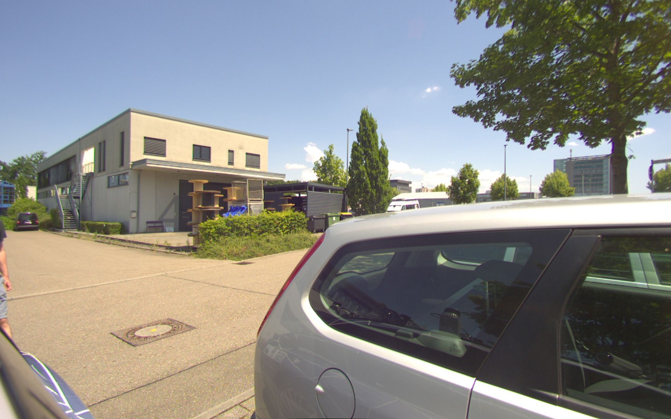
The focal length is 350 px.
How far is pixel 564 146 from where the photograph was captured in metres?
10.1

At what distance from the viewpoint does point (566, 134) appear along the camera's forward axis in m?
9.88

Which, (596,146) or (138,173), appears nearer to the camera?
(596,146)

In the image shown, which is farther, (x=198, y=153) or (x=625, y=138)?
(x=198, y=153)

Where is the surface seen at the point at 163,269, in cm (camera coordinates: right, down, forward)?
(-449, 161, 936)

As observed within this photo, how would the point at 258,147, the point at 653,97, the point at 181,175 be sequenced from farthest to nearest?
the point at 258,147 → the point at 181,175 → the point at 653,97

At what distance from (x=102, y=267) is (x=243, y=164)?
77.4ft

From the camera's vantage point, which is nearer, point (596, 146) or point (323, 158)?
point (596, 146)

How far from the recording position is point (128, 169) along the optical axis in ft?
85.8

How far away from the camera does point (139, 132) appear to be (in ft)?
86.6

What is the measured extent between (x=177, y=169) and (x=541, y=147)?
23.1 m

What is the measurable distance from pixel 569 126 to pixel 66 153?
50.1 metres

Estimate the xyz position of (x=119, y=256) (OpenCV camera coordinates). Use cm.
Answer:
(-804, 180, 1330)

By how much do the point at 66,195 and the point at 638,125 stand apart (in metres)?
51.3

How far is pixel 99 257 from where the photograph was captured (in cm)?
1315

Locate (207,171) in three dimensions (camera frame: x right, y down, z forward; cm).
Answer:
(-958, -279, 2716)

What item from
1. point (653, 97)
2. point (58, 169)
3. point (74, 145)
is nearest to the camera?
point (653, 97)

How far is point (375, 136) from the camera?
27157 mm

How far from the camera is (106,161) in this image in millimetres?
30146

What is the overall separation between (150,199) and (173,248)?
1406cm

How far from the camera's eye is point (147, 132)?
87.9 feet

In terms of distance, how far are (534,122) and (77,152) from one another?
43.6m

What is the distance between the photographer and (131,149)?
85.3 ft
